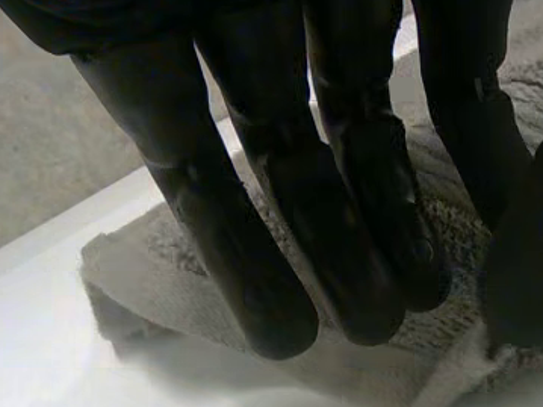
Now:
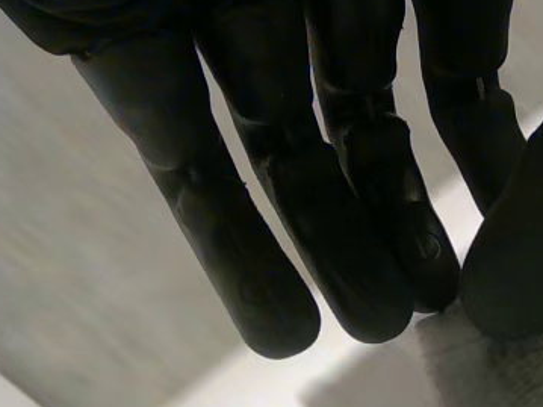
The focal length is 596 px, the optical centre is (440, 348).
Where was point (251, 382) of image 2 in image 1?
[51, 243]
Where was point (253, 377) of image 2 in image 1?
[55, 239]
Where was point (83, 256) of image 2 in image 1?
out of view
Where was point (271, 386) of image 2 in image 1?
[68, 246]
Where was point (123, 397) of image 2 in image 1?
out of view
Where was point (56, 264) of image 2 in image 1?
out of view
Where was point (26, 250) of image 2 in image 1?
out of view
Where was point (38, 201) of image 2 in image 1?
out of view
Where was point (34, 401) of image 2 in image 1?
out of view
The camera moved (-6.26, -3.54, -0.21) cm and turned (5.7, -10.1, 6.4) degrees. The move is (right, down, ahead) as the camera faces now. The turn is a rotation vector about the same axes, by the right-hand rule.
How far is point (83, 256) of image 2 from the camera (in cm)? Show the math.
In image 1: out of view, so can't triangulate
Depth by eye ~ 59.4 cm
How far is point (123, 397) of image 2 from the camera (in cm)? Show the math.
In image 1: out of view, so can't triangulate
Depth by eye ~ 64.7 cm
